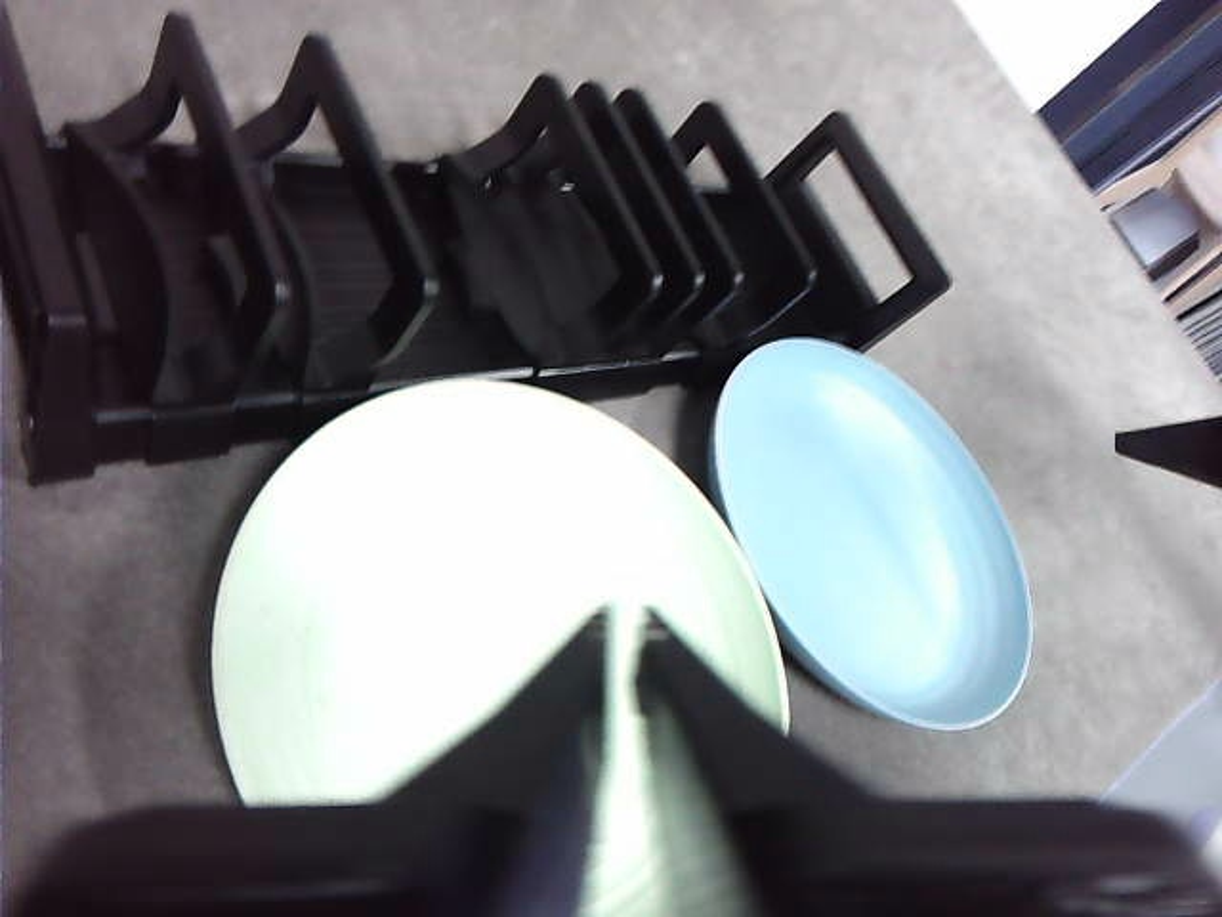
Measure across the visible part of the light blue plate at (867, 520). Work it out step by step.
True size ≈ 19.7 cm
Opposite edges: (784, 341), (964, 727)
Apparent size = √((964 − 784)² + (727 − 341)²) = 426 px
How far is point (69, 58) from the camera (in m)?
0.32
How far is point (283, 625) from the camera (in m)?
0.26
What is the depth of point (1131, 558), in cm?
57.6
